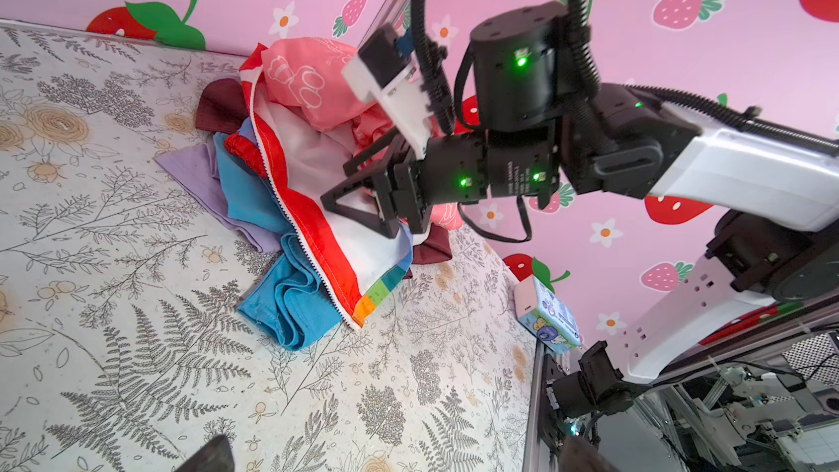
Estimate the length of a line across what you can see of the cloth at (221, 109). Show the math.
Actual size ≈ 6.7 cm
Edge pixels: (219, 131), (226, 78)
Size in pixels = √((226 − 219)² + (131 − 78)²) = 53 px
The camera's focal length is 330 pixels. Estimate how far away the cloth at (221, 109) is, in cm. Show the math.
Depth = focal length × actual size / size in pixels = 330 × 6.7 / 53 = 41.7 cm
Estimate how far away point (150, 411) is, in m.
0.230
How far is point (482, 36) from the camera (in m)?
0.222
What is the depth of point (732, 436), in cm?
112.4
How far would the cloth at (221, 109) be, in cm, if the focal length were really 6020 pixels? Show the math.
Depth = focal length × actual size / size in pixels = 6020 × 6.7 / 53 = 761.0 cm
